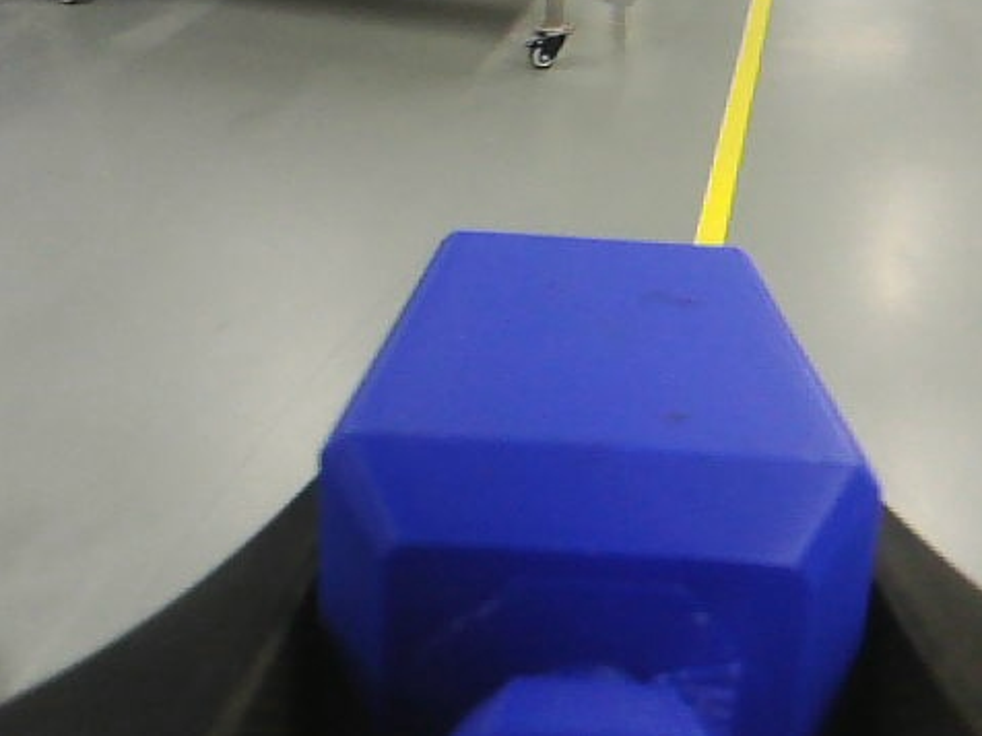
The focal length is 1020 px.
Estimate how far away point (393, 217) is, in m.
2.008
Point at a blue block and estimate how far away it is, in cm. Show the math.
Pixel: (595, 469)
Opposite edges: (325, 453), (873, 542)
Apparent span = √((873 − 325)² + (542 − 453)²) = 555 px
Actual span ≈ 4.6 cm
Distance = focal length × actual span / apparent span = 1020 × 4.6 / 555 = 8.5 cm
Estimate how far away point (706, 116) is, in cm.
238.4
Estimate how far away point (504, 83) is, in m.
2.500
